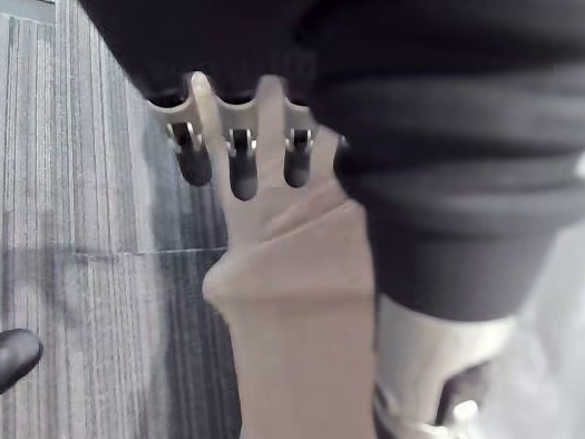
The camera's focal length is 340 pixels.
Query: Please determine how far apart pixel (543, 280) and pixel (80, 411) are. I need it in mm.
Result: The distance of pixel (543, 280) from pixel (80, 411) is about 551 millimetres.
Query: What's the straight distance from pixel (282, 250) over to pixel (523, 158)? I need it in mm.
Result: The distance separating pixel (282, 250) and pixel (523, 158) is roughly 272 millimetres.
Query: Please determine how far apart pixel (383, 438) and pixel (232, 388) are. I need it in mm.
Result: From pixel (383, 438) to pixel (232, 388) it is 530 millimetres.
Query: which one is more distant pixel (523, 158) or pixel (359, 339)
Result: When pixel (523, 158) and pixel (359, 339) are compared by camera distance, the farther is pixel (359, 339).
Query: How much distance separates the camera from pixel (543, 280)? I need it in mm.
Result: By my estimate, pixel (543, 280) is 183 millimetres from the camera.
